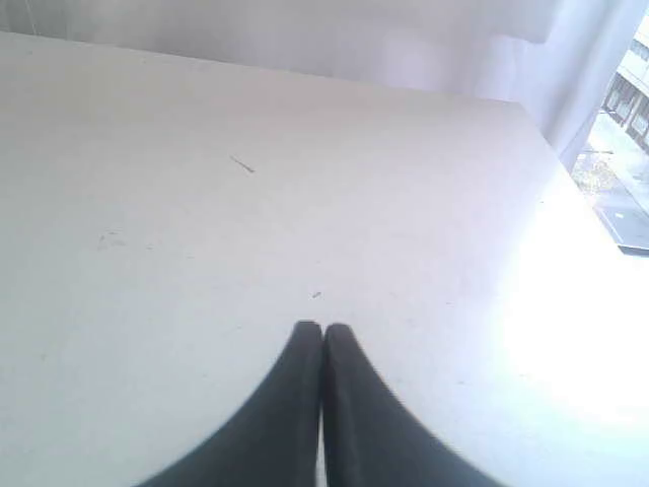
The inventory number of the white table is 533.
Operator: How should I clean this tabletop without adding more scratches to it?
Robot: Wipe it gently with a soft, damp cloth and avoid abrasive pads.
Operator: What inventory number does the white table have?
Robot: It's number 533.
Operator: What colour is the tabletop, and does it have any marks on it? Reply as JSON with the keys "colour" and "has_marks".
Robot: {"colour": "white", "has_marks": true}
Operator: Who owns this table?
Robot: I can't tell who owns the table from the photo.
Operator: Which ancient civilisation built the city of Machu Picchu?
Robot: The Inca built Machu Picchu in the 15th century.
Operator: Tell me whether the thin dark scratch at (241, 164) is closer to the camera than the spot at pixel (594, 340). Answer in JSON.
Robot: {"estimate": false}
